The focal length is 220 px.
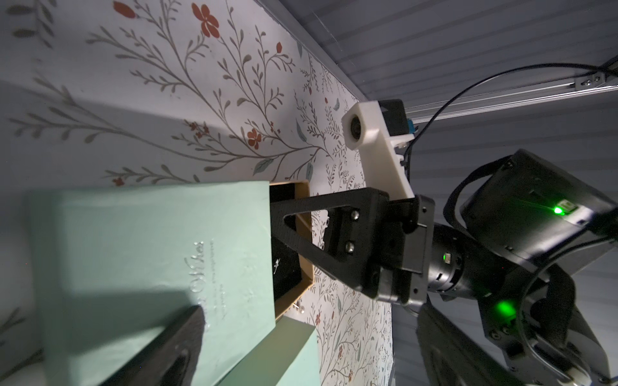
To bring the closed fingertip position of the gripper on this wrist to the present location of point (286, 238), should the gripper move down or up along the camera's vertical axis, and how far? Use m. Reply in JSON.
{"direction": "up", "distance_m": 0.022}

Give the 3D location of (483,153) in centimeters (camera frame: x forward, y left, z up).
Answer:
(58.5, -47.5, 10.0)

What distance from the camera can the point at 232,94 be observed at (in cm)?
16.0

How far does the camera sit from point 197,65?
0.136m

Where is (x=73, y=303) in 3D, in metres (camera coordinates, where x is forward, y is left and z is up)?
(0.064, 0.070, -0.031)

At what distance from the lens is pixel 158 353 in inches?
2.69

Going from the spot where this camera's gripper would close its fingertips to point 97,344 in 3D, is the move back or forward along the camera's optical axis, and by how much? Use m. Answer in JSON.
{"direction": "back", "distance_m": 0.027}

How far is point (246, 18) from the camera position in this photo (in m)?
0.173

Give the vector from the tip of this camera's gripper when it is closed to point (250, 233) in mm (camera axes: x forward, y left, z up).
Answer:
(30, 34, 28)

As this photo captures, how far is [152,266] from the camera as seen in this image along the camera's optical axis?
0.082 meters

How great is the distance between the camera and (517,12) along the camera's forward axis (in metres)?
0.275

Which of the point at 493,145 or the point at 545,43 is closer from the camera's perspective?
the point at 545,43

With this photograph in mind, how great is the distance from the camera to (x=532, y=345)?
5.79 inches

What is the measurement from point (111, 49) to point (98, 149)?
45mm

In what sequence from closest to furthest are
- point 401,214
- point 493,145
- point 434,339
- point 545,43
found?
1. point 434,339
2. point 401,214
3. point 545,43
4. point 493,145

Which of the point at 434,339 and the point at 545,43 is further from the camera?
the point at 545,43

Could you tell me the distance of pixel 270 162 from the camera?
0.196 meters

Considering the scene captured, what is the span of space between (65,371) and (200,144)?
4.22 inches

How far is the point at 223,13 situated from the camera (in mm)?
153

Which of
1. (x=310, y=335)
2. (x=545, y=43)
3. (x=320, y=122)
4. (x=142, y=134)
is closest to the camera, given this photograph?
(x=142, y=134)

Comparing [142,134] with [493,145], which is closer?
[142,134]

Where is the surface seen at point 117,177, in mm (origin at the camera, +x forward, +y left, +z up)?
(101, 89, 7)

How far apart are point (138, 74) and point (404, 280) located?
0.578ft

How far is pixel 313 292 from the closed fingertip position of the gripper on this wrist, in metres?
0.179

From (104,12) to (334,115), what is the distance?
0.261 m

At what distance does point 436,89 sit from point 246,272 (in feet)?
1.919

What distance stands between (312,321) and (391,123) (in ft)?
0.729
